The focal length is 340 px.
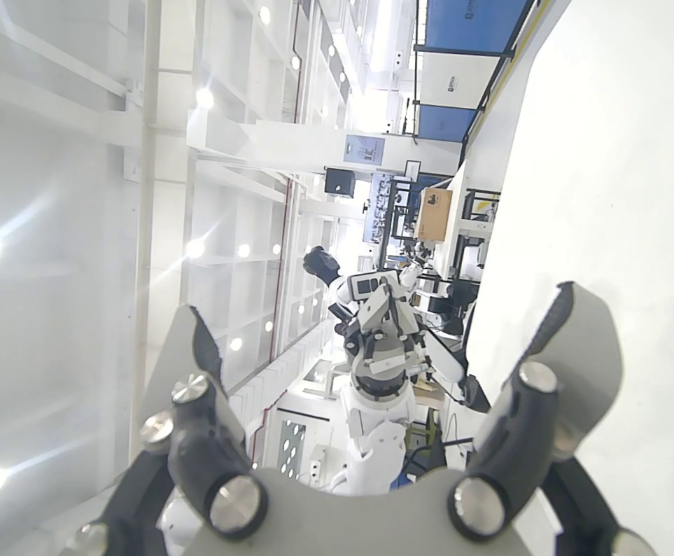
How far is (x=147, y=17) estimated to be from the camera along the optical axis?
4.469m

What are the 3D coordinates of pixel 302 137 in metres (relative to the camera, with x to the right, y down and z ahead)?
(-0.526, -2.404, 5.655)

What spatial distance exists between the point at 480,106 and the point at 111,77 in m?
4.449

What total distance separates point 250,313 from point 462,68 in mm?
5219

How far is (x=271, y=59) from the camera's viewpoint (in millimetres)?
6187

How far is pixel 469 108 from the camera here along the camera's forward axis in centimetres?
374.7

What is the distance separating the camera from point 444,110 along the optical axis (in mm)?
3916

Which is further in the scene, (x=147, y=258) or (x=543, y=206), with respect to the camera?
(x=147, y=258)

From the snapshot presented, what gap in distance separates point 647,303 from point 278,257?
6.851m

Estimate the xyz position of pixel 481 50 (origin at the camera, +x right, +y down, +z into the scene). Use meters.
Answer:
(1.369, -2.106, 2.902)

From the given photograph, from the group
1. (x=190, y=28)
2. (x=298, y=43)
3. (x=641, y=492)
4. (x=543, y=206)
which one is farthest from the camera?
(x=298, y=43)

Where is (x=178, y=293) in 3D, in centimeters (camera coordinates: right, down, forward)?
(-226.8, 24.0, 487.9)

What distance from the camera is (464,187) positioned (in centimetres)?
142.1

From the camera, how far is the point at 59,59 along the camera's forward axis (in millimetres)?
3685

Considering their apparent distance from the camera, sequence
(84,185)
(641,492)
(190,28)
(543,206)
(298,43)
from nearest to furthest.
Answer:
(641,492) < (543,206) < (84,185) < (190,28) < (298,43)

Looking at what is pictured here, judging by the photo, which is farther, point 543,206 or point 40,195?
point 40,195

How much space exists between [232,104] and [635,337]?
6.602 m

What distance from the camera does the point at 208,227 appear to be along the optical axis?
17.382 feet

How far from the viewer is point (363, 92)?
635.6 cm

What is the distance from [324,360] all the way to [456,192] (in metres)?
5.596

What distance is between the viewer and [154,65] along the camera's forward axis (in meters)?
4.641

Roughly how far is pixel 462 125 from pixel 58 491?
6925mm

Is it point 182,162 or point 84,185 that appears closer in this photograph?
point 84,185
